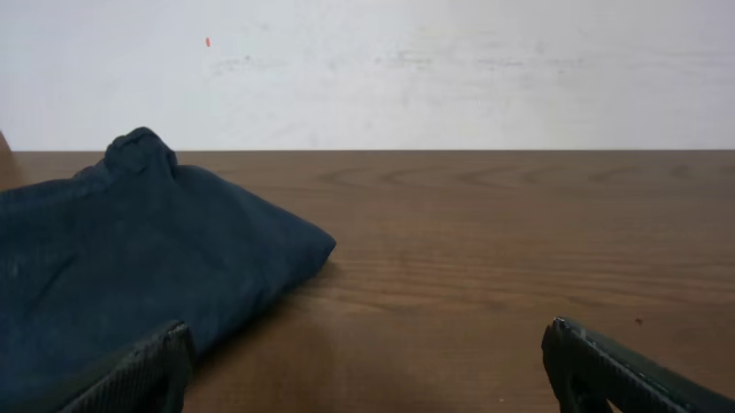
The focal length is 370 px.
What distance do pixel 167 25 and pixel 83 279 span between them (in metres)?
0.434

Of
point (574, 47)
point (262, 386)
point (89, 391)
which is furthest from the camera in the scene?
point (574, 47)

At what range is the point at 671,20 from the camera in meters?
0.517

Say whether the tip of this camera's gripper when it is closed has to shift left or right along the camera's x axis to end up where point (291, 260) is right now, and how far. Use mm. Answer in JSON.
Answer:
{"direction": "left", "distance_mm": 57}

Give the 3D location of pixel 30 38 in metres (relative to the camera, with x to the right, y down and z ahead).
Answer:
(-0.491, -0.244, 0.535)

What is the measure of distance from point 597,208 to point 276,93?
0.478 metres

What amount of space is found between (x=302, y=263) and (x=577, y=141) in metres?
0.536

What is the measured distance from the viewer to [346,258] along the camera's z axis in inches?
15.01

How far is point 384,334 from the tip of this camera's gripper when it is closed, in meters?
0.216

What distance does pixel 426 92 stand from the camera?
0.571 metres

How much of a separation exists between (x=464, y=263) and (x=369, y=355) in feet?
0.473

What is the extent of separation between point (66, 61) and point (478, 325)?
2.204 feet

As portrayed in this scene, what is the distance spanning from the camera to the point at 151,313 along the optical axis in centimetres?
22.6

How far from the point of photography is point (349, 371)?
27.1 cm

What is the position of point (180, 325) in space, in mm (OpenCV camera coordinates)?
(-47, 29, 91)

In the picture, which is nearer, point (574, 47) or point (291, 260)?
point (291, 260)

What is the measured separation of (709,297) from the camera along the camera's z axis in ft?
1.105

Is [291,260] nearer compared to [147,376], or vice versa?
[147,376]

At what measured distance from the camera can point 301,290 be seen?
34.1cm

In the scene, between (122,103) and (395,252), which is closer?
(395,252)

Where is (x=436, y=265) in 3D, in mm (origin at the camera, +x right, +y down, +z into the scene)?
(67, 58, 373)

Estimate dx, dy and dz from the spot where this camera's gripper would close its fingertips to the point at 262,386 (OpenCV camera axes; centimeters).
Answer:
(-7.4, 9.2, 16.5)

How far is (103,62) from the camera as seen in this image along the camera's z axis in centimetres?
54.9

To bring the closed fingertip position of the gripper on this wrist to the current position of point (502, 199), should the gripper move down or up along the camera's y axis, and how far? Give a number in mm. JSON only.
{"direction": "up", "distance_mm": 44}

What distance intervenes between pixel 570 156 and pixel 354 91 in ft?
1.194

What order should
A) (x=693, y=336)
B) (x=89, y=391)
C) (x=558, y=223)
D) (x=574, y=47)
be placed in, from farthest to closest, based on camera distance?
1. (x=574, y=47)
2. (x=558, y=223)
3. (x=693, y=336)
4. (x=89, y=391)

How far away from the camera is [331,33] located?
0.531 m
